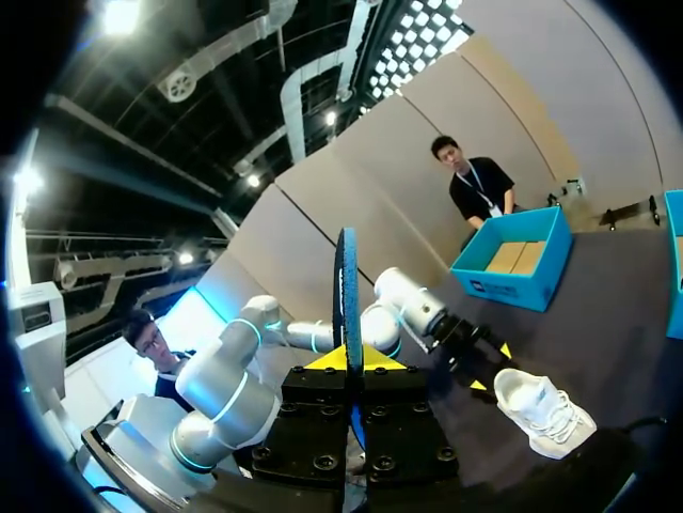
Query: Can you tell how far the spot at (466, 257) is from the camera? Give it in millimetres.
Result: 789 mm.
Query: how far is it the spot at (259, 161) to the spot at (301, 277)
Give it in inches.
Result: 198.5 in.
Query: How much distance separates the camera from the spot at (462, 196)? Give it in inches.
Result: 59.6 in.
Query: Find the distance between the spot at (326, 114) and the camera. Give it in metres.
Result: 5.166 m.
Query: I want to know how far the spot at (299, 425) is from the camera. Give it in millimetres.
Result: 61 mm.
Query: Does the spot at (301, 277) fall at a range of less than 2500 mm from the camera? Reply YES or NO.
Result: YES.
